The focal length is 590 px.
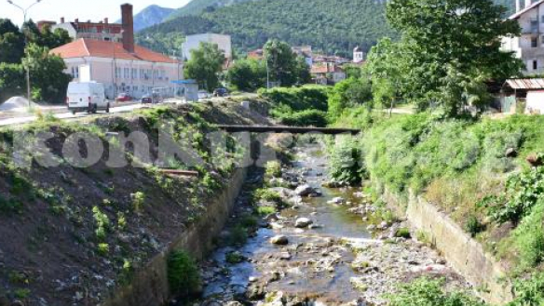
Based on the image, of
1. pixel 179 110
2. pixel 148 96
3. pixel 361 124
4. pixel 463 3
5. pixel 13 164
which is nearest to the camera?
pixel 13 164

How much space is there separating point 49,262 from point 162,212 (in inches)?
290

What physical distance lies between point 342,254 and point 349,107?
48849 mm

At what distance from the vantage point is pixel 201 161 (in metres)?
32.5

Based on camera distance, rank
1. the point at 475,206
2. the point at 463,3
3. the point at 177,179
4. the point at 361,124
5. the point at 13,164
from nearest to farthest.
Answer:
the point at 13,164
the point at 475,206
the point at 177,179
the point at 463,3
the point at 361,124

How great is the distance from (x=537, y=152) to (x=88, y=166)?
658 inches

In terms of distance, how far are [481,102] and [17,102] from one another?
148 ft

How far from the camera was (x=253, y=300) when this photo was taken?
1900 centimetres

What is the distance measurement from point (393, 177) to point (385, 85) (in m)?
24.3

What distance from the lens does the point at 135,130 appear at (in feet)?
100

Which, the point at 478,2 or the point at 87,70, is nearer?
the point at 478,2

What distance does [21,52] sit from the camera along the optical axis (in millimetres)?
77791

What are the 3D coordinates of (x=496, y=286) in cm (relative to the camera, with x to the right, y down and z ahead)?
(651, 388, 1713)

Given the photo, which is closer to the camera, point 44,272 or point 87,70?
point 44,272

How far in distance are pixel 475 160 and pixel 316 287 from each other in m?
9.95

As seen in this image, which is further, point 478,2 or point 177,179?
point 478,2

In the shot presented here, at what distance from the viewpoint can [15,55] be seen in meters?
76.6

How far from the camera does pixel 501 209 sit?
19.8 meters

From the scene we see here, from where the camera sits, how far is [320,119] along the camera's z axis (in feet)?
258

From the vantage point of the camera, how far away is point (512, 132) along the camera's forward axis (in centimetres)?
2510

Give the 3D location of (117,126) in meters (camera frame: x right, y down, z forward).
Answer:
(-7.65, -1.29, 29.19)

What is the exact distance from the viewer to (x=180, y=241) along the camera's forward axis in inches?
811

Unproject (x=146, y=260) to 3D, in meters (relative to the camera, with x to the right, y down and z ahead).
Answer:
(-3.70, 3.19, 17.40)
